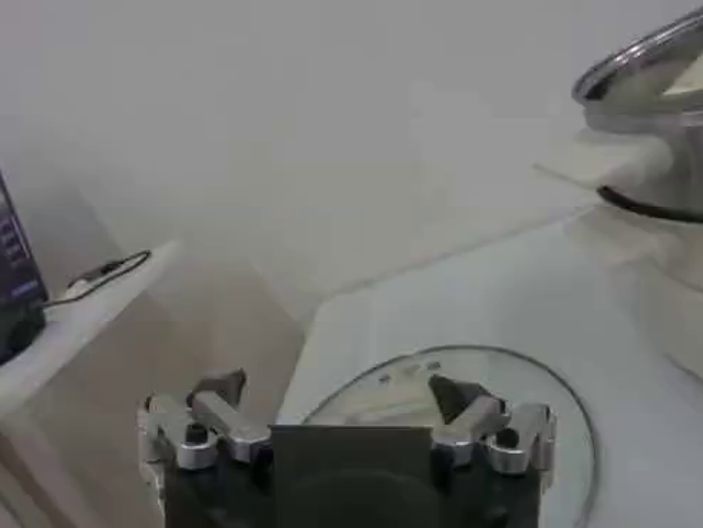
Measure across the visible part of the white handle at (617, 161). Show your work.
Actual size ≈ 7.1 cm
Edge pixels: (551, 155), (671, 167)
Apparent size = √((671 − 551)² + (167 − 155)²) = 121 px
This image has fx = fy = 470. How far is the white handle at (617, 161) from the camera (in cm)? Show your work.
Distance = focal length × actual size / apparent size = 470 × 7.1 / 121 = 27.6 cm
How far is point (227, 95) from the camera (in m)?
0.71
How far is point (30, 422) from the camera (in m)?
1.11
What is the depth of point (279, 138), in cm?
71.7
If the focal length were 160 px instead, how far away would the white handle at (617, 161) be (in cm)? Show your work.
Distance = focal length × actual size / apparent size = 160 × 7.1 / 121 = 9.4 cm
